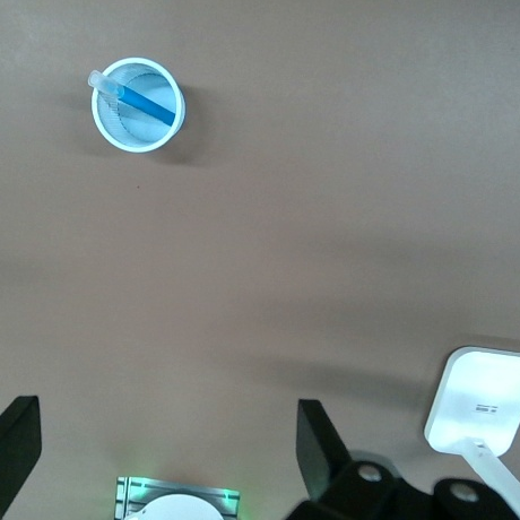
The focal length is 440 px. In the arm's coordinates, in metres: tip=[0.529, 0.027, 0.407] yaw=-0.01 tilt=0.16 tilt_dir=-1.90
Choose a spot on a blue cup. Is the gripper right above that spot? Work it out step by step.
Blue cup: pixel (109, 130)
Spot straight below the gripper: (205, 212)
Gap right in the image ≈ -0.097 m
Gap up in the image ≈ 0.102 m
Image right, in the arm's axes = (cos(yaw), sin(yaw)) = (cos(-0.01), sin(-0.01)) = (1.000, -0.010)
Image up, in the arm's axes = (-sin(yaw), cos(yaw)) = (0.010, 1.000)
Move = gap right · image right + gap up · image up = -0.097 · (1.000, -0.010) + 0.102 · (0.010, 1.000) = (-0.096, 0.103) m
Goal = tip + move = (0.529, 0.027) + (-0.096, 0.103) = (0.433, 0.130) m
Length of the move = √((-0.096)² + 0.103²) = 0.141 m
Lined up (within 0.02 m)? 0.141 ≥ 0.02, so no
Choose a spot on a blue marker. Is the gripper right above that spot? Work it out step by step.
Blue marker: pixel (143, 100)
Spot straight below the gripper: (205, 212)
Gap right in the image ≈ -0.063 m
Gap up in the image ≈ 0.132 m
Image right, in the arm's axes = (cos(yaw), sin(yaw)) = (cos(-0.01), sin(-0.01)) = (1.000, -0.010)
Image up, in the arm's axes = (-sin(yaw), cos(yaw)) = (0.010, 1.000)
Move = gap right · image right + gap up · image up = -0.063 · (1.000, -0.010) + 0.132 · (0.010, 1.000) = (-0.062, 0.133) m
Goal = tip + move = (0.529, 0.027) + (-0.062, 0.133) = (0.467, 0.160) m
Length of the move = √((-0.062)² + 0.133²) = 0.147 m
Lined up (within 0.02 m)? 0.147 ≥ 0.02, so no
